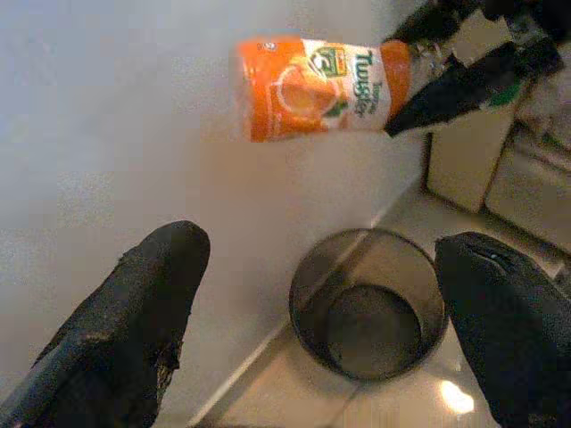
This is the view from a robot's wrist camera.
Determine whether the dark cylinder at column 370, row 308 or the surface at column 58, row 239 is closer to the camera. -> The surface at column 58, row 239.
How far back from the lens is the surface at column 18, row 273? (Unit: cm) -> It's roughly 27 cm from the lens.
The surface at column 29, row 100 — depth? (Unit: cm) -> Maybe 22 cm.
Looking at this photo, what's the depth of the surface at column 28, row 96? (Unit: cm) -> The depth is 22 cm.
